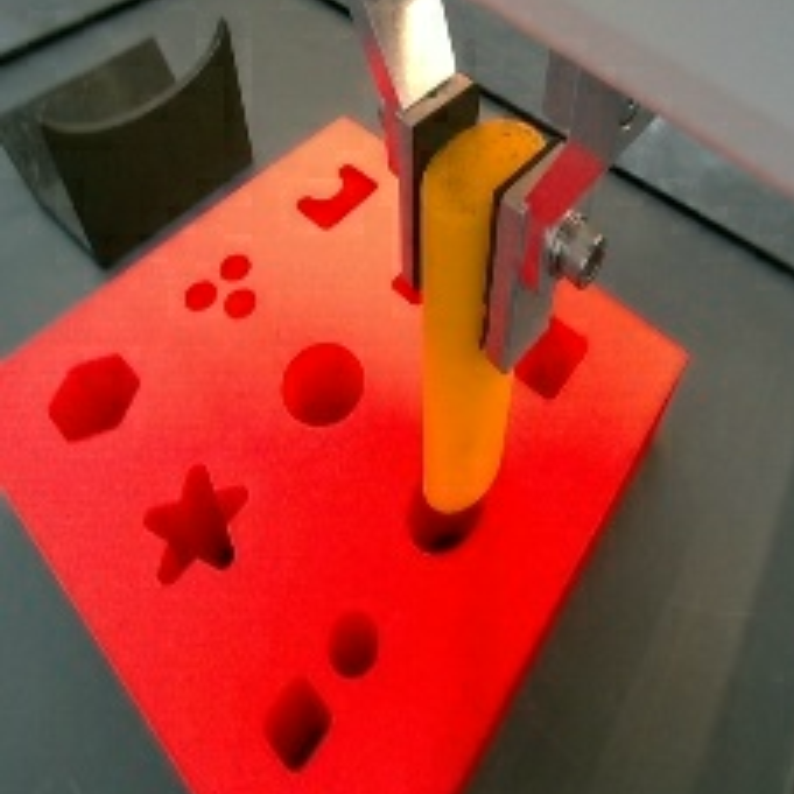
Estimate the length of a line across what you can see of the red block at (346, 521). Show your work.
Real size ≈ 23.2 cm
Edges: (56, 324), (533, 649)
Apparent size = √((533 − 56)² + (649 − 324)²) = 577 px
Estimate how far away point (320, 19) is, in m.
0.504
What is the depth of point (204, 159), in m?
0.364
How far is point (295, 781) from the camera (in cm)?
16.5
